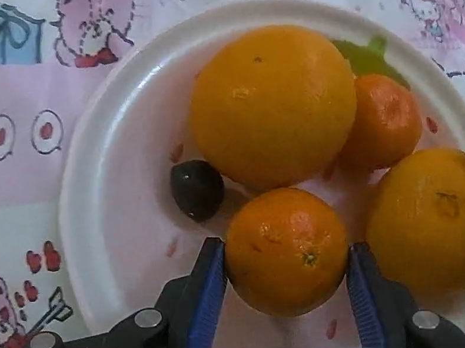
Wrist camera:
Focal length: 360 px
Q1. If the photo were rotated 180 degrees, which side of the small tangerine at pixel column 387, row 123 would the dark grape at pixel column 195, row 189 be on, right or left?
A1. right

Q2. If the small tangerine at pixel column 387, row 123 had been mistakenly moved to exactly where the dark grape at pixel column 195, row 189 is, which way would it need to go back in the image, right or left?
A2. right

